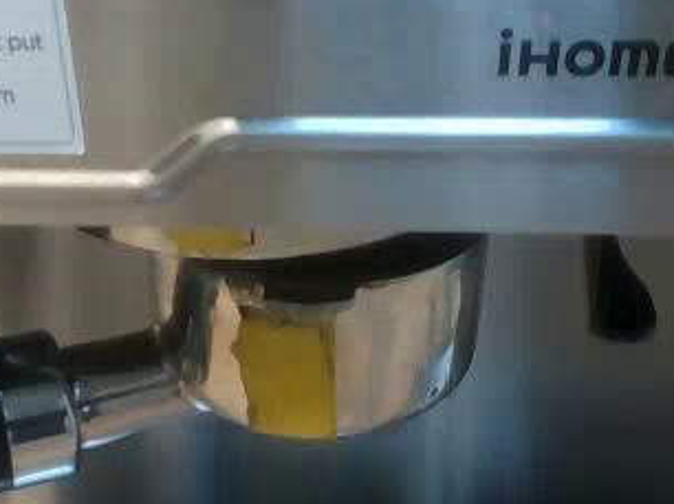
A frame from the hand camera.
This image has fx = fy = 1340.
Query: Relative to the camera, is point x=296, y=335 nearer than point x=474, y=12?
Result: no
Query: Relative to the camera, is point x=562, y=64 nearer than point x=263, y=287?
Result: yes
Query: Relative to the camera, is point x=512, y=443 nearer than point x=472, y=194?
Result: no
Query: Estimate the distance between the camera and point x=29, y=353.
Result: about 24.1 centimeters
Query: Based on this photo, what's the distance between point x=472, y=194 and point x=29, y=353?
Result: about 10.5 centimeters
